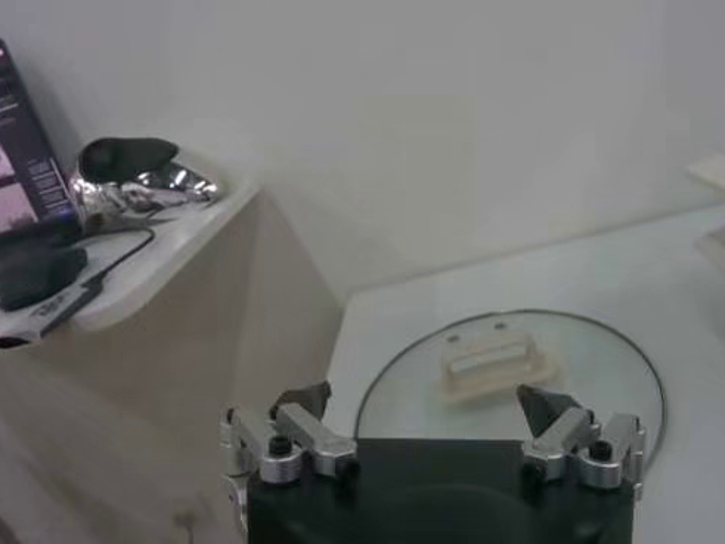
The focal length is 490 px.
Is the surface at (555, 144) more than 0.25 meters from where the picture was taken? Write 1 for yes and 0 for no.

1

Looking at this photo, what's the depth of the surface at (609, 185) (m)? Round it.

Roughly 0.63 meters from the viewpoint.

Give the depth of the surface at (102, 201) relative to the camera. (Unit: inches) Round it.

Around 26 inches.

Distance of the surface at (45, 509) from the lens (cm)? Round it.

It's about 109 centimeters away.

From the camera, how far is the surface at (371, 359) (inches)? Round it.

About 23 inches.

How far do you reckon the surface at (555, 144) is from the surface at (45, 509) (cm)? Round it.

About 124 centimeters apart.

